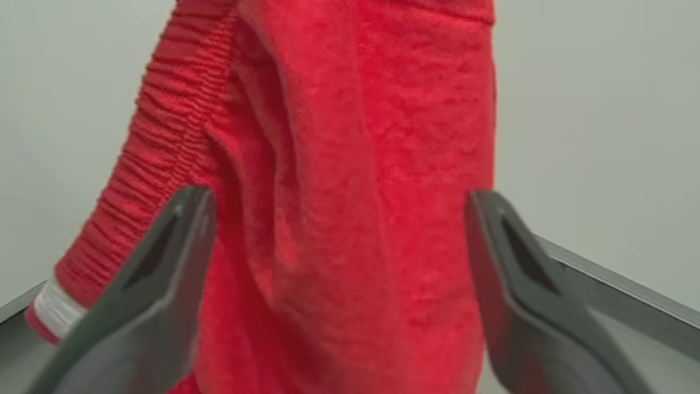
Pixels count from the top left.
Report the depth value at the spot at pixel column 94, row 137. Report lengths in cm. 60.6 cm
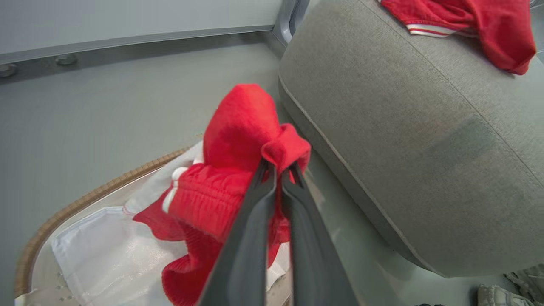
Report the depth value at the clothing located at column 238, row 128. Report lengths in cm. 9.9 cm
